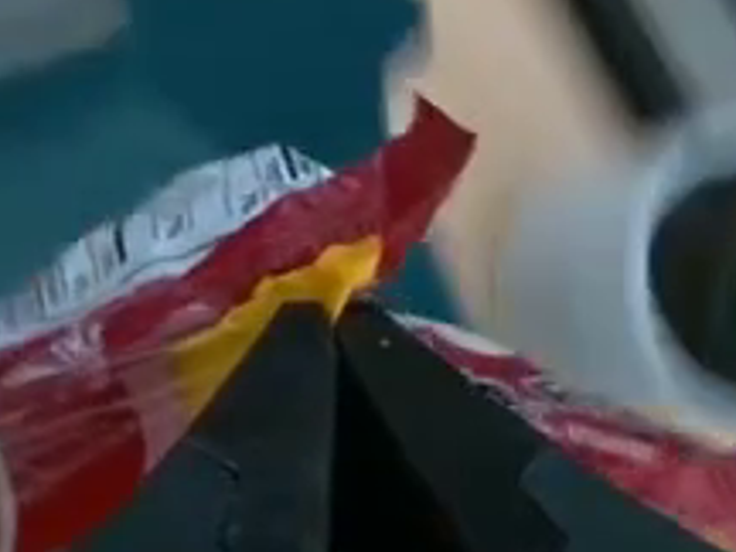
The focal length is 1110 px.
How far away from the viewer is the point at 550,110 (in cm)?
41.8

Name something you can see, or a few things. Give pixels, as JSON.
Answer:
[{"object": "red-and-yellow packet", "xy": [107, 352]}]

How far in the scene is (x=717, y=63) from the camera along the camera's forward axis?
5.419ft

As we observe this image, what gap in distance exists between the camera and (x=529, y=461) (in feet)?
0.245

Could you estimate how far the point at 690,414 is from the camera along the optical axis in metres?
0.368

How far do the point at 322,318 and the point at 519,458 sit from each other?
31 mm

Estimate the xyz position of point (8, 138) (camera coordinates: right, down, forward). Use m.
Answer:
(-0.108, -0.041, 0.318)

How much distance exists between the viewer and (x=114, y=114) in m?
0.333

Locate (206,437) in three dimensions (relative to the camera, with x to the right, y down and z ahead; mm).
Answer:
(-11, 11, 76)

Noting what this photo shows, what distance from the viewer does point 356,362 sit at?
0.092 meters

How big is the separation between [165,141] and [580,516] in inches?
11.35

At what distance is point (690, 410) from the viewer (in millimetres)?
368

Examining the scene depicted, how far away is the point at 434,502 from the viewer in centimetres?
7.3
